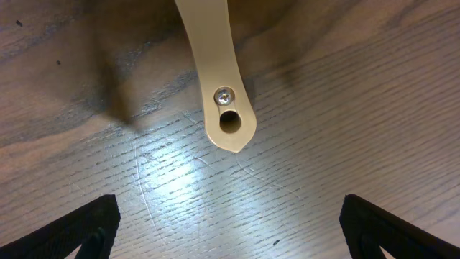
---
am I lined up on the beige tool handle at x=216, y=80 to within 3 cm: no
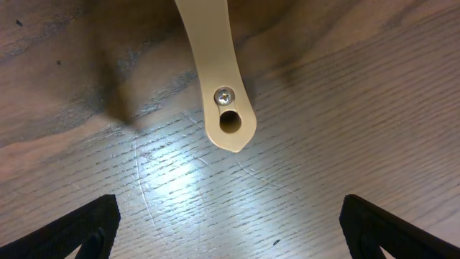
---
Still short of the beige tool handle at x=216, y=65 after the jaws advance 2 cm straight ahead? yes
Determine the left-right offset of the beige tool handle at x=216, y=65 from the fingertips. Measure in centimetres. left: 0.5 cm
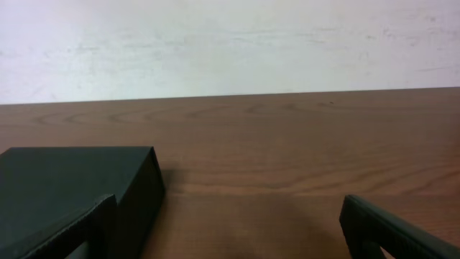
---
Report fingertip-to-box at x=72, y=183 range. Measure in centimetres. 22.4 cm
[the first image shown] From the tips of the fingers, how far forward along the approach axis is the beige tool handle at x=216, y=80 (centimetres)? 3.0 cm
